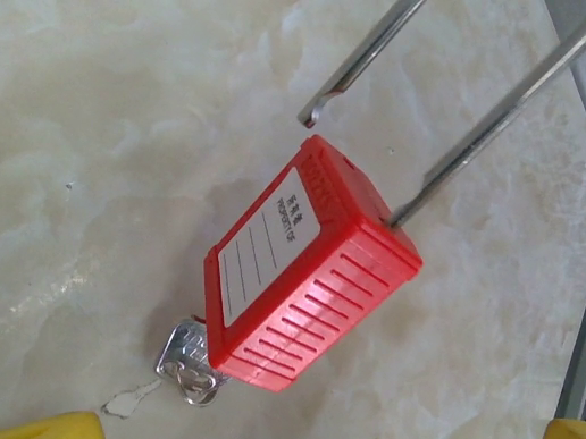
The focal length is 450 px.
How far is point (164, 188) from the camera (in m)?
0.134
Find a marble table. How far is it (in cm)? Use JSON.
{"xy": [101, 136], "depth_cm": 12.3}
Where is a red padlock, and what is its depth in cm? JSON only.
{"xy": [304, 272], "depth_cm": 8.5}
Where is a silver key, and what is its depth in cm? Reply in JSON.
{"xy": [191, 362], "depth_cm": 12.9}
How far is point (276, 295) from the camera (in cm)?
8.8
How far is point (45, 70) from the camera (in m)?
0.116
